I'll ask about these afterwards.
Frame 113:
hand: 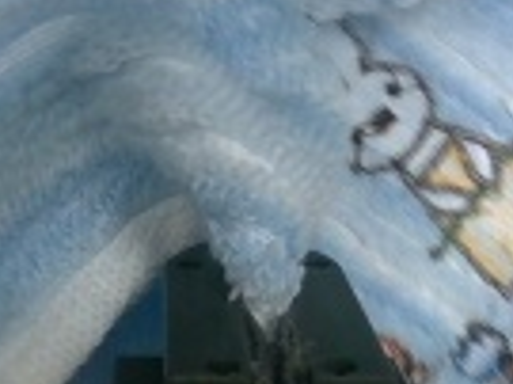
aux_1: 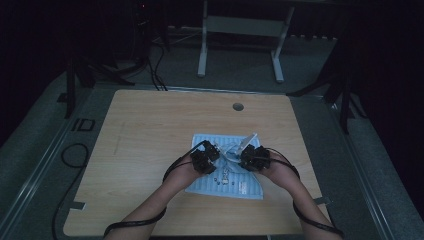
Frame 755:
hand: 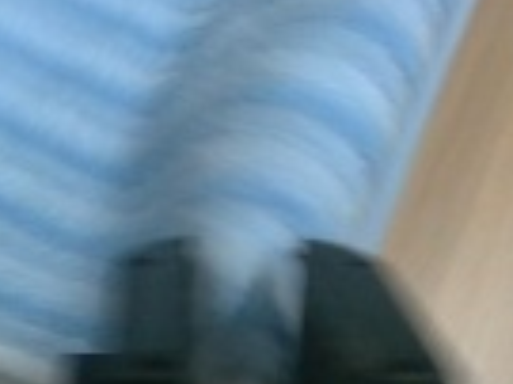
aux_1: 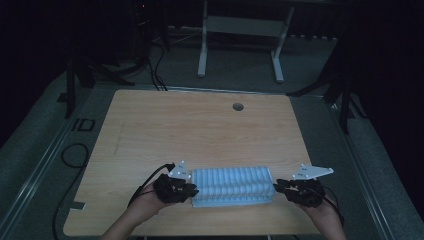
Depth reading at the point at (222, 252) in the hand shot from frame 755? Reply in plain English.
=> Looking through the camera, the point at (222, 252) in the hand shot from frame 755 is about 13.1 centimetres away.
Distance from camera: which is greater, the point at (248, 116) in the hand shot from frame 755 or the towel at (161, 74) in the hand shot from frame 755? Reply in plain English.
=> Of the two, the point at (248, 116) in the hand shot from frame 755 and the towel at (161, 74) in the hand shot from frame 755, the farther is the towel at (161, 74) in the hand shot from frame 755.
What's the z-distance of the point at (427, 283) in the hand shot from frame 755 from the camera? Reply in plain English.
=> The point at (427, 283) in the hand shot from frame 755 sits 21.0 centimetres from the camera.
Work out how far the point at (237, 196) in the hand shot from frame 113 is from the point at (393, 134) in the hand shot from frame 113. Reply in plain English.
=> The segment joining the point at (237, 196) in the hand shot from frame 113 and the point at (393, 134) in the hand shot from frame 113 has a length of 4.8 centimetres.
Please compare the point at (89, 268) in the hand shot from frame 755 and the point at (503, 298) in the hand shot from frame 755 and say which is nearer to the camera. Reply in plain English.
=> Weighing the point at (89, 268) in the hand shot from frame 755 against the point at (503, 298) in the hand shot from frame 755 for camera distance, the nearer is the point at (89, 268) in the hand shot from frame 755.
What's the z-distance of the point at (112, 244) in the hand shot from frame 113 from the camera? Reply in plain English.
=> Relative to the camera, the point at (112, 244) in the hand shot from frame 113 sits at a depth of 11.1 centimetres.
